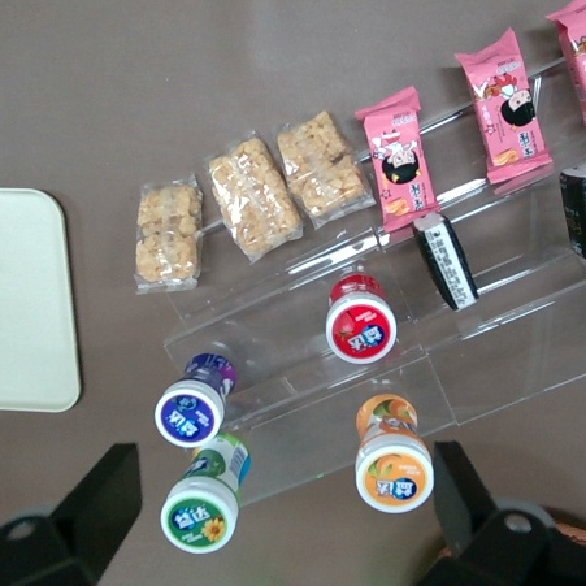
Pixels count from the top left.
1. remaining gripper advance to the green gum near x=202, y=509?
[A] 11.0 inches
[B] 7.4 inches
[B]
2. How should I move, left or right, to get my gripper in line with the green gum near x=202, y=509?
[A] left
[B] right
[A]
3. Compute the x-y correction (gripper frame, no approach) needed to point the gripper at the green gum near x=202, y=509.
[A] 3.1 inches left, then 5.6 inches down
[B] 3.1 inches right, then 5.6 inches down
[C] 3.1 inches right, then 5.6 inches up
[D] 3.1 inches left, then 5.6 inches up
[A]
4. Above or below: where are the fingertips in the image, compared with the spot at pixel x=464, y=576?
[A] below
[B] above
[B]
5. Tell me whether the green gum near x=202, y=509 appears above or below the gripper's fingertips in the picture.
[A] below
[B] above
[A]
